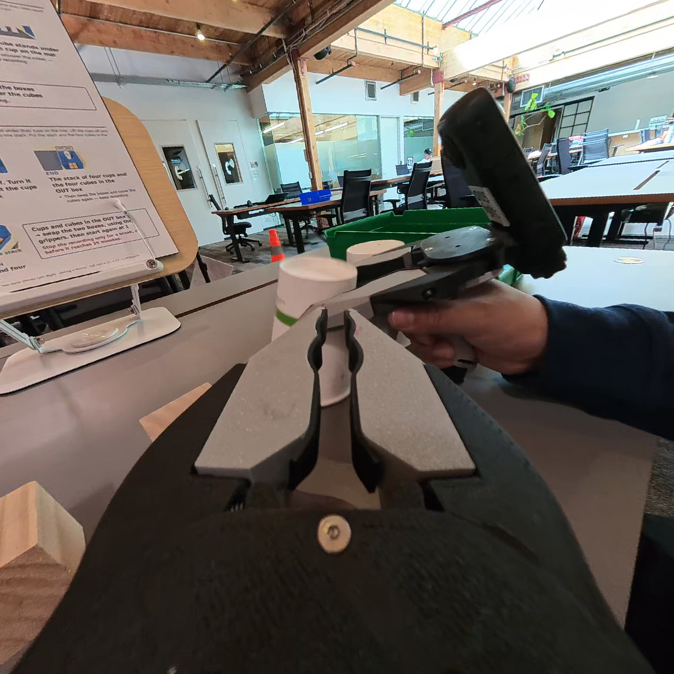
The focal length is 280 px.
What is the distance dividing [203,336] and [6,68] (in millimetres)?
364

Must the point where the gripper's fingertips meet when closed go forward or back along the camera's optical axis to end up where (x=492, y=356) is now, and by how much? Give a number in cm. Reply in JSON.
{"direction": "forward", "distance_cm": 7.3}

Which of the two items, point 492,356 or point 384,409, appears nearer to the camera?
point 384,409

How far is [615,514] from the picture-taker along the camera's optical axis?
15.3 cm

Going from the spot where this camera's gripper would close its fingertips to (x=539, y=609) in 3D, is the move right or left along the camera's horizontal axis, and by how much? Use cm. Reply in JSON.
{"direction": "right", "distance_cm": 3.0}

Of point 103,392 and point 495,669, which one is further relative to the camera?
point 103,392

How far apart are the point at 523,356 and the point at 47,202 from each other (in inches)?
20.55

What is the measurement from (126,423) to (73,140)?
35.5cm

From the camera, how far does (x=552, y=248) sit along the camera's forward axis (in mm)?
185

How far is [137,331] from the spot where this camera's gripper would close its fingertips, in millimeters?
452

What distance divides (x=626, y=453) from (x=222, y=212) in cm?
476.3

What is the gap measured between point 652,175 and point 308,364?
2488 millimetres

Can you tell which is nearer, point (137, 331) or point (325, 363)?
point (325, 363)

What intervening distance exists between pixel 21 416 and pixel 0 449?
0.171 ft

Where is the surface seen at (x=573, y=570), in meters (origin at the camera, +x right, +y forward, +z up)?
(0.041, 0.049, -0.040)

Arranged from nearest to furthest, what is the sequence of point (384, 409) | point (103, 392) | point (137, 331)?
point (384, 409), point (103, 392), point (137, 331)

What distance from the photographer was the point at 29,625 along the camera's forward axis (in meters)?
0.136

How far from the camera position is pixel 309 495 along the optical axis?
18.5cm

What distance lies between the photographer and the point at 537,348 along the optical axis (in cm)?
20.6

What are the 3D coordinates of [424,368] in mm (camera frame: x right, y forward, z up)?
(29, 94, -10)

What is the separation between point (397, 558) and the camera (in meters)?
0.047

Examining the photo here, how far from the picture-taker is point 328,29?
14.393 feet

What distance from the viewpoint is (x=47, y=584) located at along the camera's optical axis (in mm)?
137

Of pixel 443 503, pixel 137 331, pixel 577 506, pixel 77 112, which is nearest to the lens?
pixel 443 503

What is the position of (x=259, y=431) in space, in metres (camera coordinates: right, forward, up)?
(-0.020, 0.072, -0.024)

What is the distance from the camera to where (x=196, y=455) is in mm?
67

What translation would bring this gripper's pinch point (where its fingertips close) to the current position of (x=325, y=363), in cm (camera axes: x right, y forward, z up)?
(-0.9, 7.6, -3.6)
